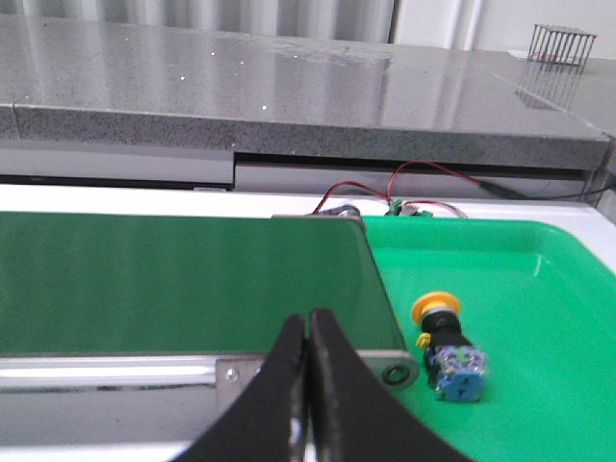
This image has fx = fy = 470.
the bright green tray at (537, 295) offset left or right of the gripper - right 209 mm
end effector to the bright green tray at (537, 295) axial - 292 mm
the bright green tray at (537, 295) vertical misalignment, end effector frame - down 150 mm
